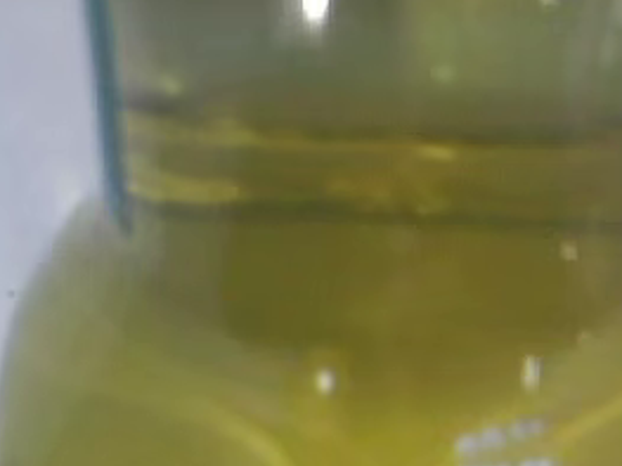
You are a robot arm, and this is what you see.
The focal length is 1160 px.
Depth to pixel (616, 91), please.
The camera is separated from pixel (616, 91) by 4.6 inches.
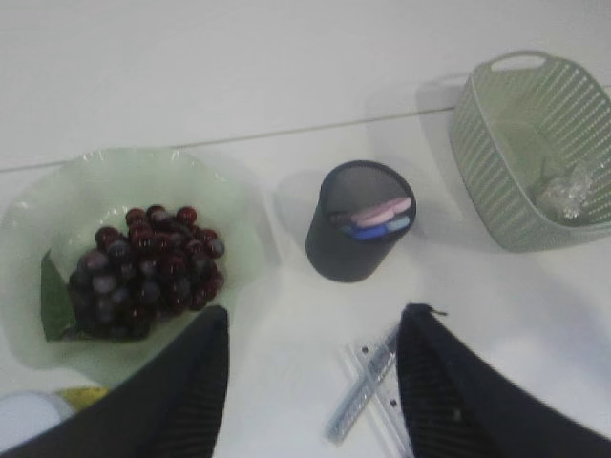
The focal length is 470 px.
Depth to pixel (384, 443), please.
The camera is separated from pixel (384, 443) by 15.8 inches.
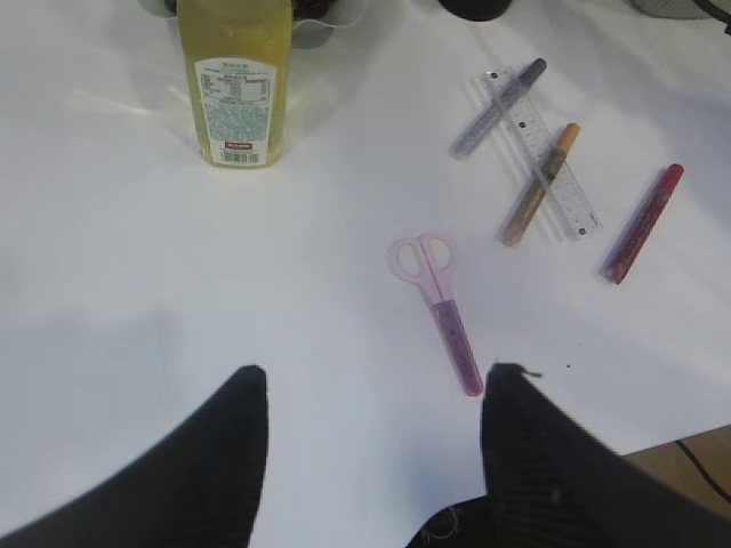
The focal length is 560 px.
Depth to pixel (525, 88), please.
The camera is separated from pixel (525, 88) by 19.2 inches.
